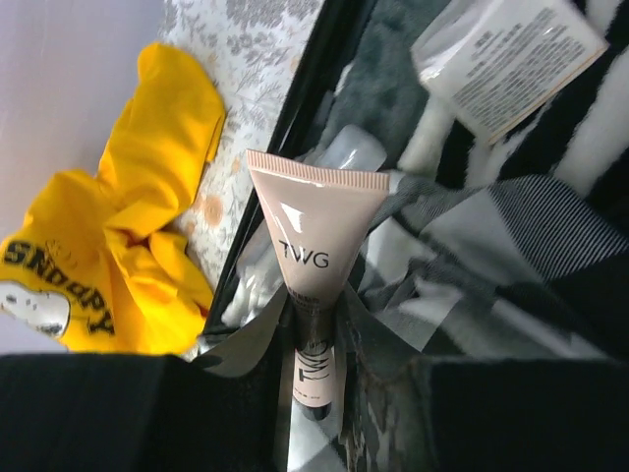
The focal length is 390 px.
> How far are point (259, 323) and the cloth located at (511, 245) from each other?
The distance is about 91 millimetres.
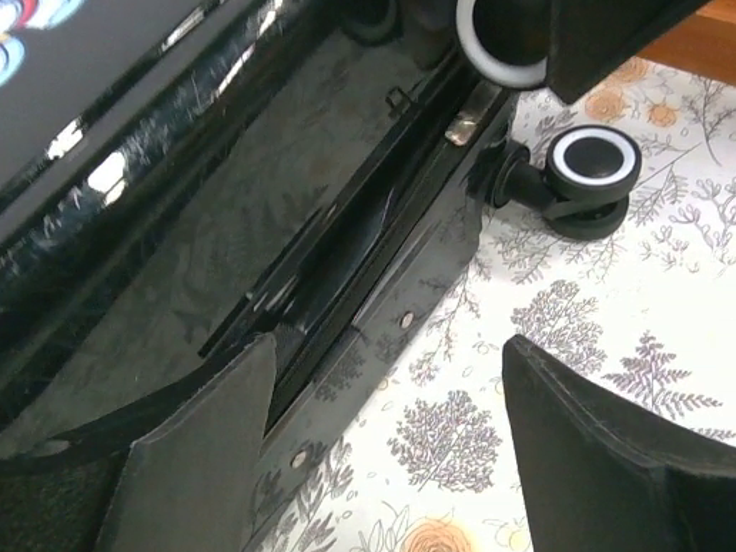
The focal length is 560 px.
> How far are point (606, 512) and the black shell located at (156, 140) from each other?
The distance is about 139 millimetres.
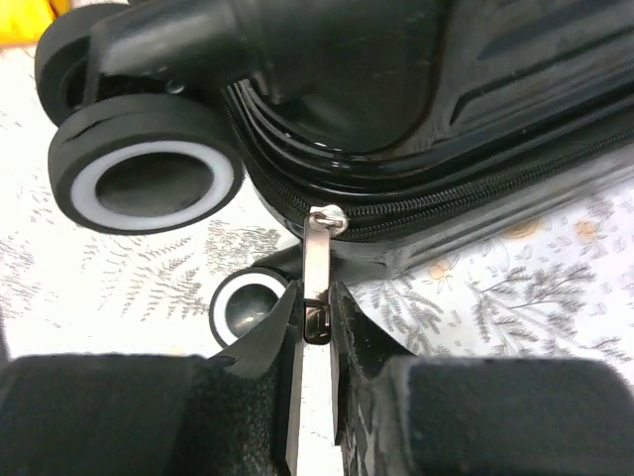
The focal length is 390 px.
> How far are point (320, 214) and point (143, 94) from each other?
The distance is about 79 millimetres.
